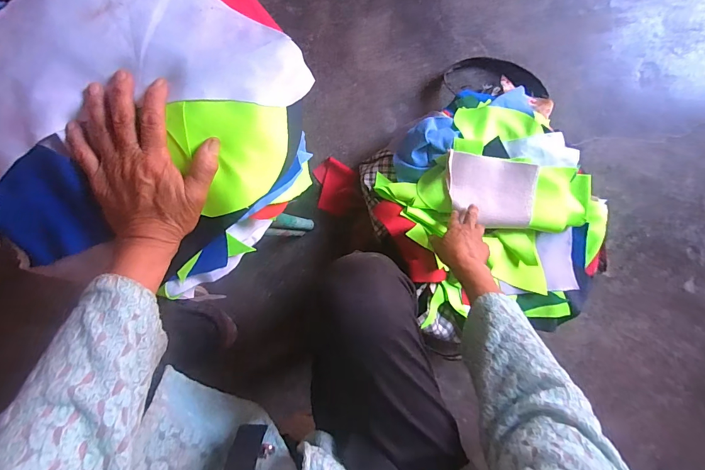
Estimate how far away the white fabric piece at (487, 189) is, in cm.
67.2
